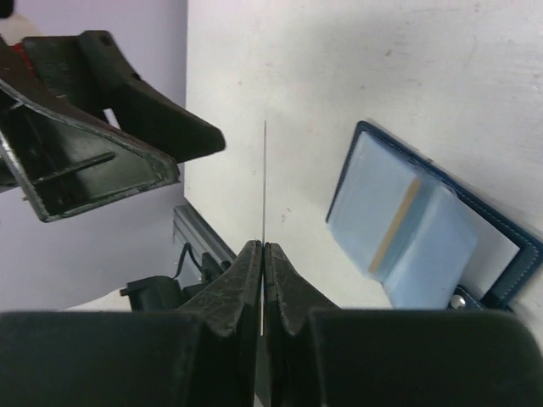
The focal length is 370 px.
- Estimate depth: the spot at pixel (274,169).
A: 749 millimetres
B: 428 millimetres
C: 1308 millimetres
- B
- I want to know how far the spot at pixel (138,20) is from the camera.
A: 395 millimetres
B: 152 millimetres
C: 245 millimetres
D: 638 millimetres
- D
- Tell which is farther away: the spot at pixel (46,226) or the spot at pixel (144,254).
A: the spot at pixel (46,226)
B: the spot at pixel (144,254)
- B
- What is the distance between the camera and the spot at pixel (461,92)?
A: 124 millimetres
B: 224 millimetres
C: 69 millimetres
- B
